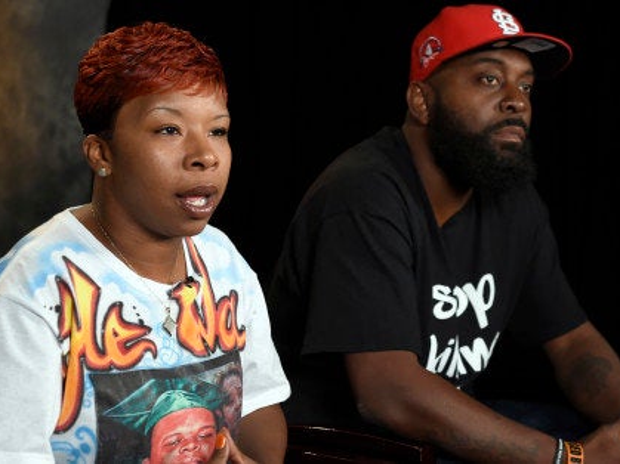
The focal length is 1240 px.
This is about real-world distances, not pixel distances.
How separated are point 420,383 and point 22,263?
1038 mm

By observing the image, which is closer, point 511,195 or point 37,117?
point 511,195

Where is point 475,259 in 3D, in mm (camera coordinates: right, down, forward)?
(369, 61, 2750)

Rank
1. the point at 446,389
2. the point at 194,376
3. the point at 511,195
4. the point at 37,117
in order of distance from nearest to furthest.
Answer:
the point at 194,376, the point at 446,389, the point at 511,195, the point at 37,117

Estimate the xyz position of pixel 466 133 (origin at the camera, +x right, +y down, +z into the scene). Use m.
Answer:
(0.35, -0.22, 2.73)

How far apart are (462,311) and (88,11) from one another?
4.93 feet

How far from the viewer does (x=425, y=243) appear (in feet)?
8.63

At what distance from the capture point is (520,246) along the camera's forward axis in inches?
113

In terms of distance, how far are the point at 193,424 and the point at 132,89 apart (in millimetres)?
463

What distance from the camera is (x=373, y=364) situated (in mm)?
2425

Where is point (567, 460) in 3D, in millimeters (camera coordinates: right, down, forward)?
(514, 457, 2461)

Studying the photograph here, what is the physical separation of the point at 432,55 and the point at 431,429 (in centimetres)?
87

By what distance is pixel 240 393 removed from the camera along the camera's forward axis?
1.83m

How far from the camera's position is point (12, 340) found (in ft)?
5.05

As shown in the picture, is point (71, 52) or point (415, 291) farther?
point (71, 52)

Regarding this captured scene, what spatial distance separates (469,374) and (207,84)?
1.28m

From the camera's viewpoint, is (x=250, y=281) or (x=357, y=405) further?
(x=357, y=405)

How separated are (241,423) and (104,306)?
392 millimetres

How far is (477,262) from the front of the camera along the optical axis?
275 centimetres

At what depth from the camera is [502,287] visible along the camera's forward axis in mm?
2812

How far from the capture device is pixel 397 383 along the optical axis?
2.41 m

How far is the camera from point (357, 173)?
2575 mm

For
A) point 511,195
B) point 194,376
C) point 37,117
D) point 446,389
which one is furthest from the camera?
point 37,117
